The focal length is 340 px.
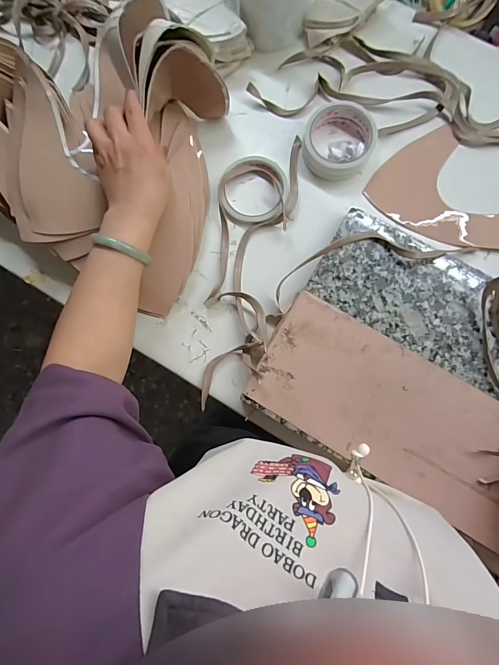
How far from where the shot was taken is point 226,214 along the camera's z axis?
0.46m

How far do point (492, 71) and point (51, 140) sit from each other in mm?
571

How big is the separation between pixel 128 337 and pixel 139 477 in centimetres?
18.1

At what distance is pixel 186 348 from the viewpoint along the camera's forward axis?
1.464ft

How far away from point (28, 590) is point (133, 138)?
382mm

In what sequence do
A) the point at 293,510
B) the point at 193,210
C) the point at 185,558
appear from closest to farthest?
1. the point at 185,558
2. the point at 293,510
3. the point at 193,210

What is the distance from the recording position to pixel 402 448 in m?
0.40

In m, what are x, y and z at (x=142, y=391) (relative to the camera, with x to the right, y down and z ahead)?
(-0.360, 0.199, 1.151)

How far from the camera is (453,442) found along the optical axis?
1.281 feet

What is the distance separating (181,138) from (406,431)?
0.46 metres

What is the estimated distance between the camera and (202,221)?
1.476 ft

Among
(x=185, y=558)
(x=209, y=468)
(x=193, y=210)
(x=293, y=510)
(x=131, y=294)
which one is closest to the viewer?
(x=185, y=558)

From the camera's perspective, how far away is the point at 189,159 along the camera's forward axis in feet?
1.45

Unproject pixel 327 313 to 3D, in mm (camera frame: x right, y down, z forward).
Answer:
(95, -24, 416)

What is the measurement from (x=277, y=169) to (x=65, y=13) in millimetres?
387

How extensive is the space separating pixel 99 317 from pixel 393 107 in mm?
460

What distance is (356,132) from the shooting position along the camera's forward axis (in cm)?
46.2

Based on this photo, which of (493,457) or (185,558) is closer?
(185,558)

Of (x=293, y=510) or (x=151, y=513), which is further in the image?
(x=293, y=510)

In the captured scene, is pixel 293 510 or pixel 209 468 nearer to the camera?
pixel 293 510

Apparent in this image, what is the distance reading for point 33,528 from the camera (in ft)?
0.61

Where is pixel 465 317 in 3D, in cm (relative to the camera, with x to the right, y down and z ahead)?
(25.8, -1.7, 40.7)

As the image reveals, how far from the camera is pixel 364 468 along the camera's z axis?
0.40m
